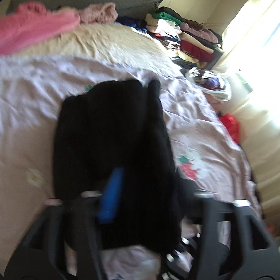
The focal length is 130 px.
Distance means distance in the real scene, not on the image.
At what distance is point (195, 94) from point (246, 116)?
116.6cm

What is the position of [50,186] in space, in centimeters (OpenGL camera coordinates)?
(-14.8, -7.8, -17.3)

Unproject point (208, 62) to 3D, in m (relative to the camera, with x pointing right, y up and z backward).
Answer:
(0.892, 1.011, -1.347)

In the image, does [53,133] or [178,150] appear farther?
[178,150]

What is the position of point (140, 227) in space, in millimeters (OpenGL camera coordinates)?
(-1, -91, -116)

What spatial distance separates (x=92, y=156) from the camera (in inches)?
6.72

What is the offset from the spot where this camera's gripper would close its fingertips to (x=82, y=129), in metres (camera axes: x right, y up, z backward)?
(-0.094, 0.047, -0.059)

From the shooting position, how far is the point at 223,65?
1.233 metres

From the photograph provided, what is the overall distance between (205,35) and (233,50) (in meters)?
0.403

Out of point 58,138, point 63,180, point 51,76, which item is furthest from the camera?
point 51,76

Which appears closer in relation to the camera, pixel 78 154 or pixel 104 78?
pixel 78 154

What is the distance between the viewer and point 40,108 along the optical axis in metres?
0.229

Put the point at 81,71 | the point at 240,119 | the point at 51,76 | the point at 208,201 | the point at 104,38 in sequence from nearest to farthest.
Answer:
the point at 208,201 → the point at 51,76 → the point at 81,71 → the point at 104,38 → the point at 240,119

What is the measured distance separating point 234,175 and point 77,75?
57.4 centimetres

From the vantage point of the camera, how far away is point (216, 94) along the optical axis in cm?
119.9

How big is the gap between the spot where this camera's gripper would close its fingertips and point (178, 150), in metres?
0.205

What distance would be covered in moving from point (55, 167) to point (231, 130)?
4.967ft

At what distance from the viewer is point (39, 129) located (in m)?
0.212

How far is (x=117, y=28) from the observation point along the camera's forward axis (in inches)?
36.15

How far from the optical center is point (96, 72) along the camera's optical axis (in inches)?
14.23

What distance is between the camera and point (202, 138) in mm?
376

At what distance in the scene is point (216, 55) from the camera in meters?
1.259

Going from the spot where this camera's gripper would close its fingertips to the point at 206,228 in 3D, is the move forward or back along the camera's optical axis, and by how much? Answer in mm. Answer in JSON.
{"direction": "back", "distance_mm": 86}

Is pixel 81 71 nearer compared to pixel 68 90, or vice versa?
pixel 68 90

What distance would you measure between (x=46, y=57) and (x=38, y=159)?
42.5 cm

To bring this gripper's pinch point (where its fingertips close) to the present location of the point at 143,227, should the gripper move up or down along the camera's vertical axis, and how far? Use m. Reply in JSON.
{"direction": "down", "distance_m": 0.057}

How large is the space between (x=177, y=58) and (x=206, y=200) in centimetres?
160.2
